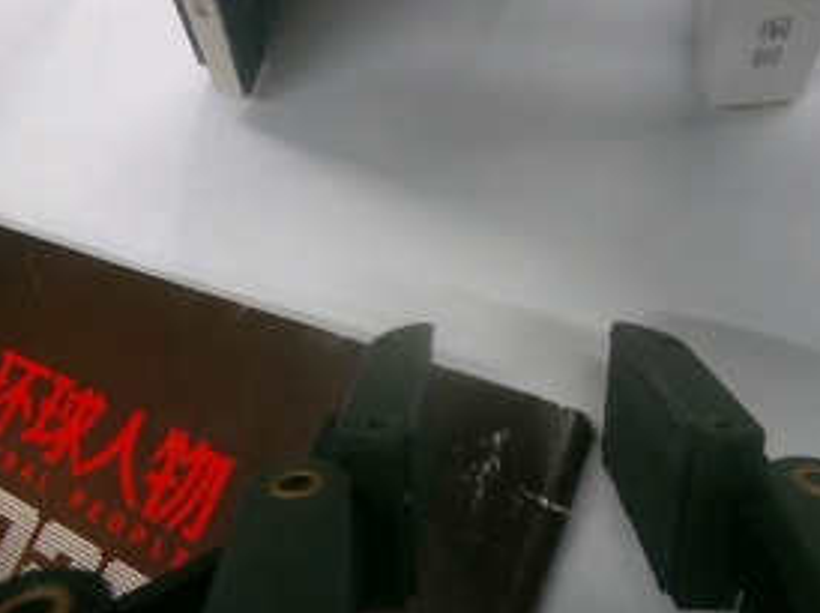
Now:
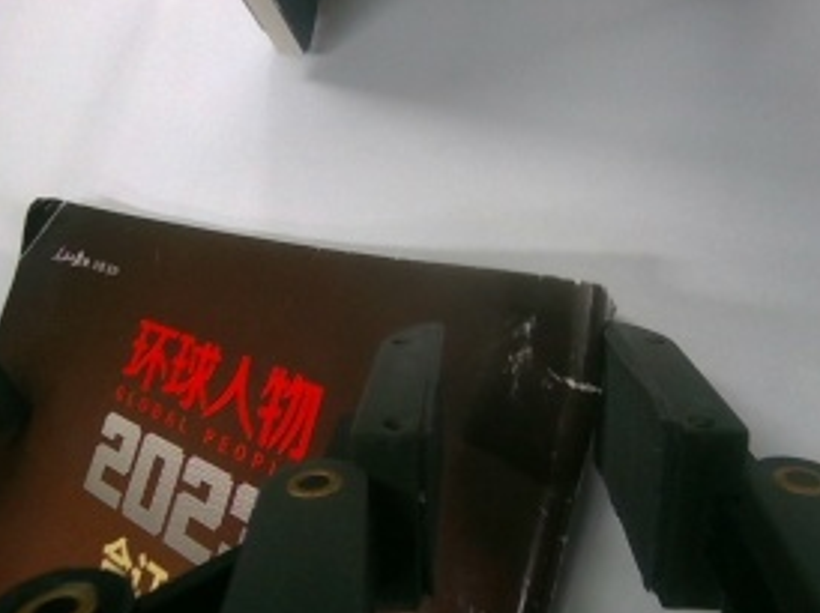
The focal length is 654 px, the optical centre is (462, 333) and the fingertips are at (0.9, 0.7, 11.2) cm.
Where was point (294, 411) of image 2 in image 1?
[193, 482]
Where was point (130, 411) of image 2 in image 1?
out of view
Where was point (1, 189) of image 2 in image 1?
out of view
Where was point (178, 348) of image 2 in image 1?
[49, 390]
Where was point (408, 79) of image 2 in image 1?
[358, 143]
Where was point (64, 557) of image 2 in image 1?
out of view
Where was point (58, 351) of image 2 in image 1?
out of view
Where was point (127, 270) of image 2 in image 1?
out of view
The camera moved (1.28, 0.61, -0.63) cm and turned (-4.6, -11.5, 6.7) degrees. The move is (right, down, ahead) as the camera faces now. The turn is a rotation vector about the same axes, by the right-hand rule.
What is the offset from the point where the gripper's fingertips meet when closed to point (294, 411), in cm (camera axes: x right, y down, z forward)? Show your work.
In image 1: (193, 482)
Lens distortion: small
Corrected for the turn = (193, 482) rotated by (4.6, 11.5, -6.7) degrees = (354, 442)
Parallax in x = 354 - 294 = 60 px
Pixels from centre = 354 - 462 = -108 px
Depth = (focal length * move right - pixels from centre * move ahead) / parallax = (654 * 1.28 - (-108) * (-0.63)) / 60 = (837.12 - 68.04) / 60 = 769.08 / 60 = 12.8 cm
Right of the camera = (x - centre x) * depth / focal length = (294 - 462) * 12.8 / 654 = -3.3 cm
Down from the camera = (y - centre y) * depth / focal length = (411 - 333) * 12.8 / 654 = 1.5 cm
Offset = (right, down, depth) - fingertips = (-3.3, 1.5, 12.8) - (0.9, 0.7, 11.2) = (-4.2, 0.8, 1.6) cm
Would closing now pinch that exact spot? maybe
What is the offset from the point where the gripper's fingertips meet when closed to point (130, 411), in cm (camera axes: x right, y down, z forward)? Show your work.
In image 1: out of view, so can't triangulate
Estimated depth ≈ 17.5 cm
Right of the camera = (x - centre x) * depth / focal length = (130 - 462) * 17.5 / 654 = -8.9 cm
Down from the camera = (y - centre y) * depth / focal length = (411 - 333) * 17.5 / 654 = 2.1 cm
Offset = (right, down, depth) - fingertips = (-8.9, 2.1, 17.5) - (0.9, 0.7, 11.2) = (-9.8, 1.4, 6.3) cm
Would closing now pinch that exact spot? no
